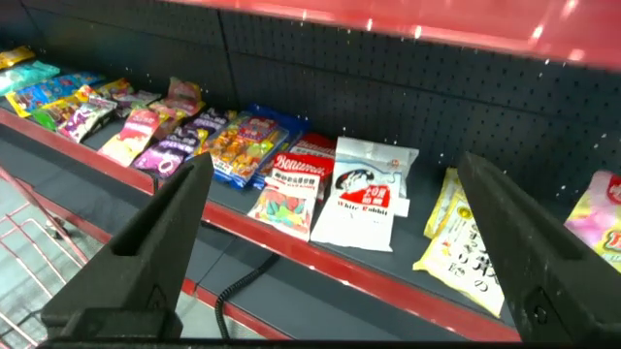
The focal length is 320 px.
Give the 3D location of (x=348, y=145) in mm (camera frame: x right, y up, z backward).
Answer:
(74, 56, -621)

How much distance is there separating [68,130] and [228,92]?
39.8 cm

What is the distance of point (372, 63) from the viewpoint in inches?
23.28

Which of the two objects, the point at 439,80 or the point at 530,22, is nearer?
the point at 530,22

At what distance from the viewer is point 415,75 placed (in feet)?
1.861

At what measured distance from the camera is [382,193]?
0.549 metres

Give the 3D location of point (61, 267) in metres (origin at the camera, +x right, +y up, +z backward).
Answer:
(-0.853, -0.316, -1.087)

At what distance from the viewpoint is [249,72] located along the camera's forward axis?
2.434 feet

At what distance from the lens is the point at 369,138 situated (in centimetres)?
71.1

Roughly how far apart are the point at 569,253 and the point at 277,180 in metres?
0.533

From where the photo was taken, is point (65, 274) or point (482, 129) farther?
point (65, 274)

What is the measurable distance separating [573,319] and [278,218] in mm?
507

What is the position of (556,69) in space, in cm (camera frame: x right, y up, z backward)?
(35.7, 15.4, -46.4)

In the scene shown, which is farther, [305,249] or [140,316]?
[305,249]

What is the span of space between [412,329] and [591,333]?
0.853 m

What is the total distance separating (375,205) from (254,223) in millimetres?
213

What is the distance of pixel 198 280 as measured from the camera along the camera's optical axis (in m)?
0.922

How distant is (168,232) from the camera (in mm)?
91

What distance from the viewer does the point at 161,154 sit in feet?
2.266

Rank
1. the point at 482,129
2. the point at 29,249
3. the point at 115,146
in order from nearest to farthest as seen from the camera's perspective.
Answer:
1. the point at 482,129
2. the point at 115,146
3. the point at 29,249

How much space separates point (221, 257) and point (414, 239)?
634 mm

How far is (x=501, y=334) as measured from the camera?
0.447m

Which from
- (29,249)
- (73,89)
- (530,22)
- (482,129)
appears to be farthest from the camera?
(29,249)
